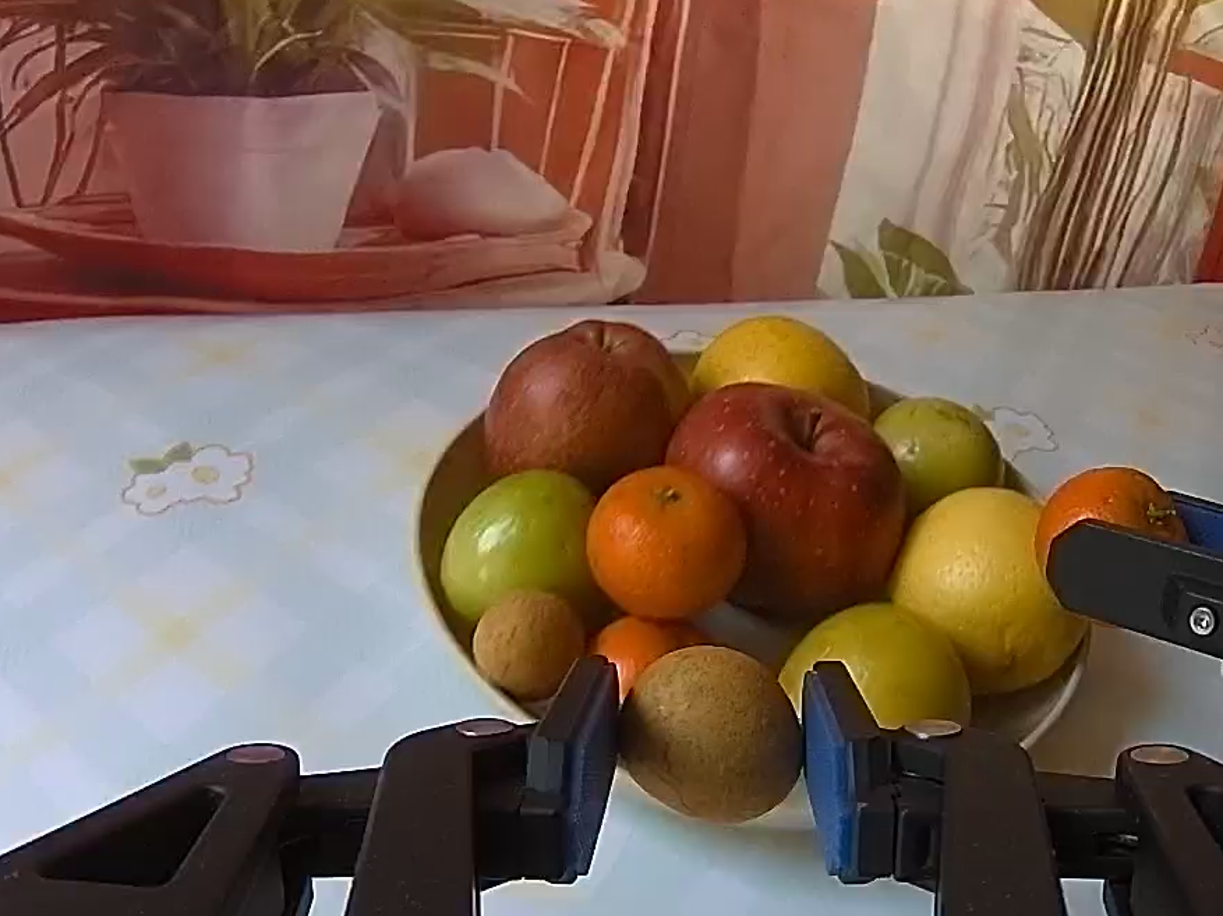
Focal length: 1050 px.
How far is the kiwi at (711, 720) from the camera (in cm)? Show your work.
Physical size ≈ 2.5 cm
Edge pixels: (711, 646), (711, 823)
Apparent size = 823 − 646 = 177 px
Depth = focal length × physical size / apparent size = 1050 × 2.5 / 177 = 14.8 cm
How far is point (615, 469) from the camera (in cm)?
28.9
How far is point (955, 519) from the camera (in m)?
0.271
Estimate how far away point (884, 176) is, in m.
0.588
